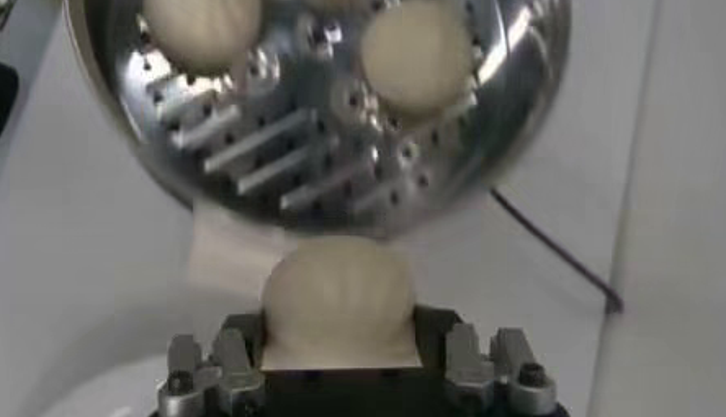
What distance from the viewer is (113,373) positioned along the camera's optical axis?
435mm

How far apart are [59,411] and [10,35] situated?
844mm

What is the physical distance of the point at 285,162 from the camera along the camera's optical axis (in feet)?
1.18

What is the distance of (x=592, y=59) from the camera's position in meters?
0.58

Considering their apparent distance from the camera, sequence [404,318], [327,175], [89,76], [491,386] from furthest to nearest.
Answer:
1. [327,175]
2. [89,76]
3. [404,318]
4. [491,386]

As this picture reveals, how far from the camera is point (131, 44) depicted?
0.35 meters

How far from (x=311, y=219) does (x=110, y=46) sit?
0.559 ft

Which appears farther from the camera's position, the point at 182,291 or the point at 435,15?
the point at 182,291

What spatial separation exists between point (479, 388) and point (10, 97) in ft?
3.47

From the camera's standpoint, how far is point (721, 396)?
411 mm

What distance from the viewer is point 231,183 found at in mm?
353

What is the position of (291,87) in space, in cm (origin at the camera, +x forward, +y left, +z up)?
(36.8, 4.9, 8.3)

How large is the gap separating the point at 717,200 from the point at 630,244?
4.08 inches

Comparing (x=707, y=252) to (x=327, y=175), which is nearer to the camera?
(x=327, y=175)

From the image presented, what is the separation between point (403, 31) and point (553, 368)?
364 millimetres

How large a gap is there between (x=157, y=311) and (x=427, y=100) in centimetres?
30.2

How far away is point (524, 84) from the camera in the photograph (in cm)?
34.9

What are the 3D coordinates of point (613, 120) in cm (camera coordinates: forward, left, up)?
(57.6, -26.0, 9.2)

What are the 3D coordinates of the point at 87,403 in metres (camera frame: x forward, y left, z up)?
(0.432, 0.230, -0.162)

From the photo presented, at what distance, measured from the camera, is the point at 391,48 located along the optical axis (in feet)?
1.13

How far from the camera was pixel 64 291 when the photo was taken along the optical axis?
459mm

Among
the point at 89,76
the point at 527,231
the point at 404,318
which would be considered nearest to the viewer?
the point at 404,318

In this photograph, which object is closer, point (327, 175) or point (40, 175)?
point (327, 175)
